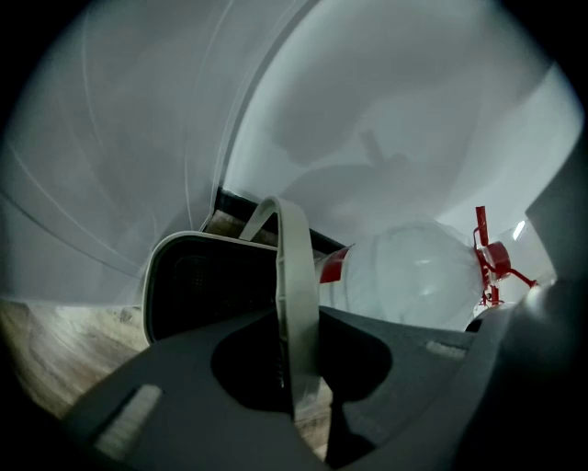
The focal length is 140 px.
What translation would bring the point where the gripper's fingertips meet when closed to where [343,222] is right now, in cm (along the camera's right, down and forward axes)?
(12.8, -9.5, 27.4)

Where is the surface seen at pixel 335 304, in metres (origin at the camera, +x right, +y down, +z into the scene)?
(0.070, 0.119, 0.222)

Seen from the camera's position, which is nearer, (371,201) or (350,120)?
(350,120)

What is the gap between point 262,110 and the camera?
167mm

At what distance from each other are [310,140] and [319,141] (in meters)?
0.014

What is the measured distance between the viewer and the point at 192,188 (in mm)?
164

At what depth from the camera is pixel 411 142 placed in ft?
0.562

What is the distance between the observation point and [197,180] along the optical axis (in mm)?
168

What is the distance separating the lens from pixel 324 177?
0.877 ft

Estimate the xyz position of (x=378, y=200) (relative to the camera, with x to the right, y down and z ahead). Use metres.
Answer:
(0.197, -0.088, 0.297)

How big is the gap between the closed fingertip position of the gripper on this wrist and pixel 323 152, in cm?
23.7

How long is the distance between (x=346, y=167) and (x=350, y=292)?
228mm

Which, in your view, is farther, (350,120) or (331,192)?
(331,192)

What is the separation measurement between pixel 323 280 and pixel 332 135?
0.868ft

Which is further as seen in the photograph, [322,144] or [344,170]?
[344,170]

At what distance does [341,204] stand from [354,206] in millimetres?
34

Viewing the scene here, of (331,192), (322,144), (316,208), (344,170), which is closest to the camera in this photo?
(322,144)

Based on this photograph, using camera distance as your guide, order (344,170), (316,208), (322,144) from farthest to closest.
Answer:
(316,208), (344,170), (322,144)

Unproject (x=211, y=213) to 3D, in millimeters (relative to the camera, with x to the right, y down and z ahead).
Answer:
(-216, -59, 324)

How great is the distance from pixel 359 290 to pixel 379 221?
249mm

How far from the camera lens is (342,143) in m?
0.203

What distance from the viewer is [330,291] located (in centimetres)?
24.2

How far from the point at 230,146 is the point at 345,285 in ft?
1.058

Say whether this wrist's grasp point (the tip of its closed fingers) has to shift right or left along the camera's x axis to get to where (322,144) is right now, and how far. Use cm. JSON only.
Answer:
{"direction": "right", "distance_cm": 3.7}

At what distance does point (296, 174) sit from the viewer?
0.881 ft

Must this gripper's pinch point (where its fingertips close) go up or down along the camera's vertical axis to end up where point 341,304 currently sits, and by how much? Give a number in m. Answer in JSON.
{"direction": "down", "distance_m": 0.060}

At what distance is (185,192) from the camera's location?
0.492ft
